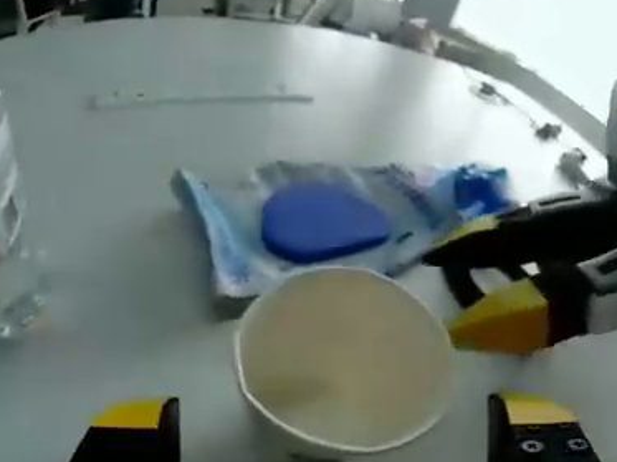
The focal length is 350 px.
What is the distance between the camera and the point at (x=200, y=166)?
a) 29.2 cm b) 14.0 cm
a) 29.2 cm
